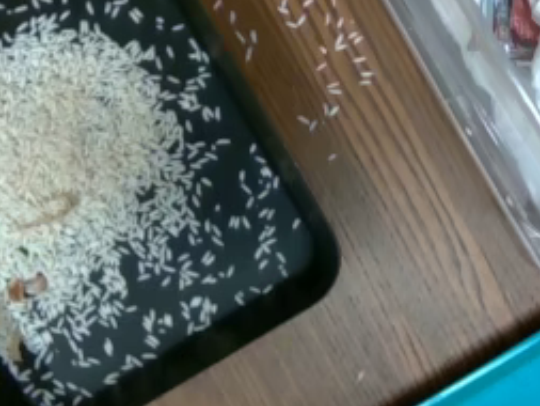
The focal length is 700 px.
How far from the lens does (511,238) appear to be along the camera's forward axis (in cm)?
36.2

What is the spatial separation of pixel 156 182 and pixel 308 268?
88 mm

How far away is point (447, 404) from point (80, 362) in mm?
190

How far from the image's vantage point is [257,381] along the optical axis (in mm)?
365

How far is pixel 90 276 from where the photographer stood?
359 millimetres

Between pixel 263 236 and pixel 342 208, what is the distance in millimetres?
43

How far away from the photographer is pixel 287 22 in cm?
35.4

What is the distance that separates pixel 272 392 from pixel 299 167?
0.117 metres

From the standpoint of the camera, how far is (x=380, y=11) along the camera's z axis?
0.354m

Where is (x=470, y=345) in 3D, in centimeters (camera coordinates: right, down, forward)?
(10.7, 7.5, 36.5)

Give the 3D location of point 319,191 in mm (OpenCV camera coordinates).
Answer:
(26, -6, 360)

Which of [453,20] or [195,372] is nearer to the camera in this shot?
[453,20]

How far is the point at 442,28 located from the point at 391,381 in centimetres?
18.6

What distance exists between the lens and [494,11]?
0.342m

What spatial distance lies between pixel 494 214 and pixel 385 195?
0.195 ft

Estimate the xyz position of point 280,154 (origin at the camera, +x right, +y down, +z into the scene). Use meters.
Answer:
(0.006, -0.025, 0.357)

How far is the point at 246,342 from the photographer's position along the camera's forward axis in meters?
0.358

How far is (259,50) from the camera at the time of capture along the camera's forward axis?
355 mm

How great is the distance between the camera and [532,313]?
364mm

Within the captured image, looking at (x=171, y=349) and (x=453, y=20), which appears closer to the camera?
(x=453, y=20)
